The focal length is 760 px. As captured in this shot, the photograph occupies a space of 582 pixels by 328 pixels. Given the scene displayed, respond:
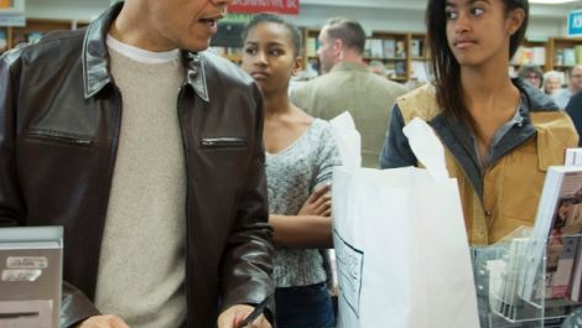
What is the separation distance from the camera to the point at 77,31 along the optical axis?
160 centimetres

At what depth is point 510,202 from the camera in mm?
1751

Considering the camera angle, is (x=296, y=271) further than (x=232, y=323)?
Yes

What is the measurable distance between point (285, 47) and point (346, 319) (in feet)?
4.69

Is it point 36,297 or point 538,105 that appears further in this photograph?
point 538,105

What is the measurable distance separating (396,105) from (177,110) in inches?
23.3

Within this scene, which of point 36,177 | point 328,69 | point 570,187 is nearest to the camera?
point 570,187

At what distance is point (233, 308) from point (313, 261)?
912mm

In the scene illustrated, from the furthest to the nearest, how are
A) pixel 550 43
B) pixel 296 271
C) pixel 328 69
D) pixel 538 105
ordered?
pixel 550 43
pixel 328 69
pixel 296 271
pixel 538 105

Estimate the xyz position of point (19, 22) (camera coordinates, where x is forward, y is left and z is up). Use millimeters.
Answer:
(11545, 4205, 2186)

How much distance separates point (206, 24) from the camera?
1.53 meters

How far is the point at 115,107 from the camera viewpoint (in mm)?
1508

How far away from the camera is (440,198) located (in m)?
1.10

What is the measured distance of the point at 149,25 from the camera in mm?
1569

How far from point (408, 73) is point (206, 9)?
13530 mm

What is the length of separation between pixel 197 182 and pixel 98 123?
0.75 feet

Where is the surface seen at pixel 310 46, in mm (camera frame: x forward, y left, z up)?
(13800, -343, 2126)

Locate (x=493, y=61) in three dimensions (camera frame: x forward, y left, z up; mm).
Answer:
(1885, -491, 250)

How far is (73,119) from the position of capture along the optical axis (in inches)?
57.8

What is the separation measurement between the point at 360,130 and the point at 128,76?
2377mm

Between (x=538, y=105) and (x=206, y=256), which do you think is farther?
(x=538, y=105)

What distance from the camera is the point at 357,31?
4.23 metres

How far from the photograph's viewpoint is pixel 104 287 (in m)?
1.50
